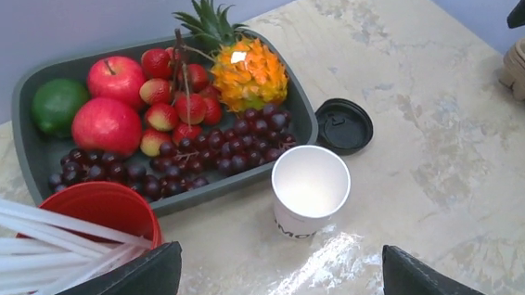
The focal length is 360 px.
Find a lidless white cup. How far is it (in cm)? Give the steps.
Pixel: (309, 175)
Endpoints: (311, 146), (311, 236)
Size in the image = 236 - 146 = 90 px
Real size ≈ 10.9 cm
Distance from the camera = focal length * real size / size in the image = 360 * 10.9 / 90 = 43.6 cm
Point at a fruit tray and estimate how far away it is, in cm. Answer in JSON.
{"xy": [39, 152], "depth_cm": 44.0}
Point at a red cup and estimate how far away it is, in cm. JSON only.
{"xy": [109, 204], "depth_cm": 33.7}
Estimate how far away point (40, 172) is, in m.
0.42
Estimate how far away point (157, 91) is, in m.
0.47
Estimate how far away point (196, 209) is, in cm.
47.4
